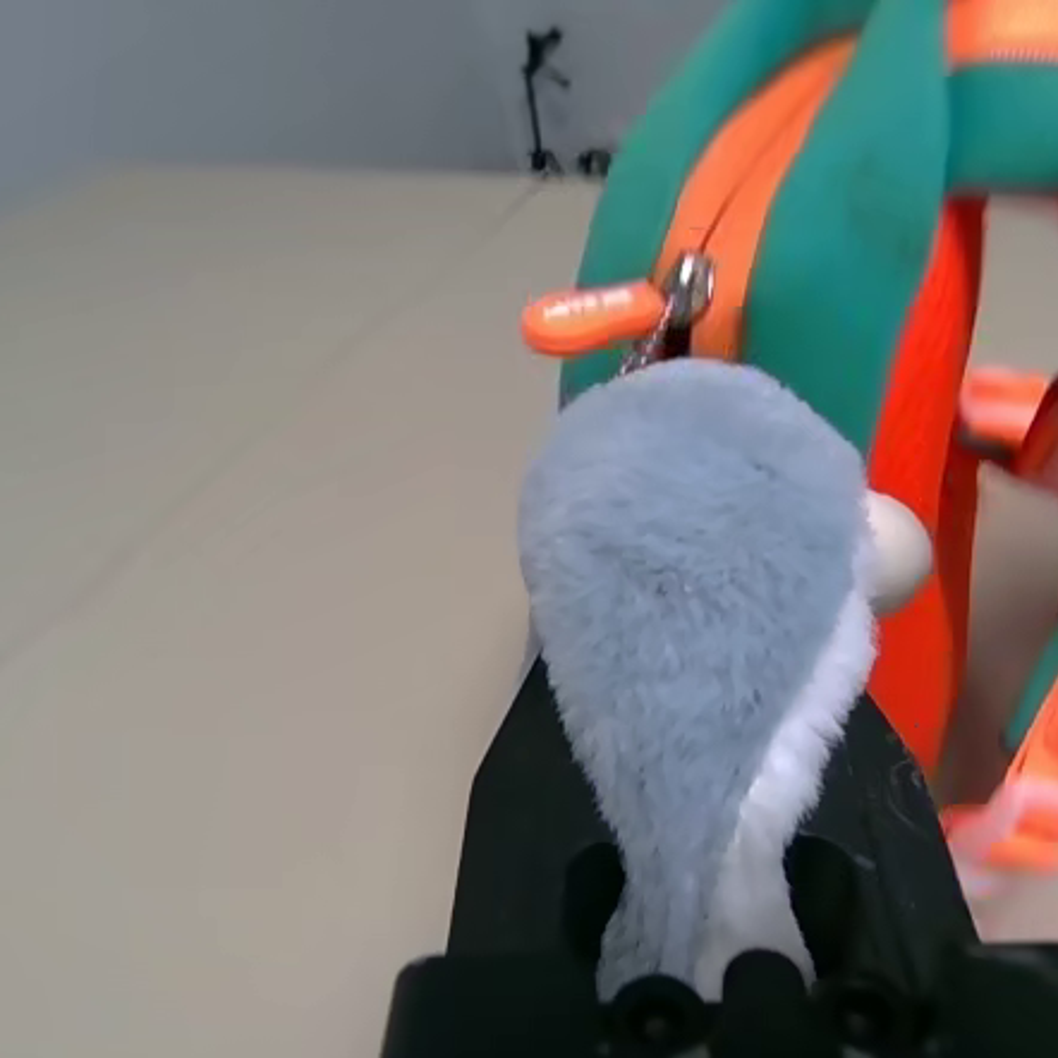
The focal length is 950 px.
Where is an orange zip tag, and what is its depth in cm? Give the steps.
Position in the image: (578, 321)
Opposite edges: (522, 330), (666, 310)
Span in pixels = √((666 − 522)² + (330 − 310)²) = 145 px
True span ≈ 3.0 cm
Distance from the camera = focal length × true span / span in pixels = 950 × 3.0 / 145 = 19.7 cm
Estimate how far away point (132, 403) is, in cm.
62.1
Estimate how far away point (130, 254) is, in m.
0.818
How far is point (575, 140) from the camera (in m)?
2.442
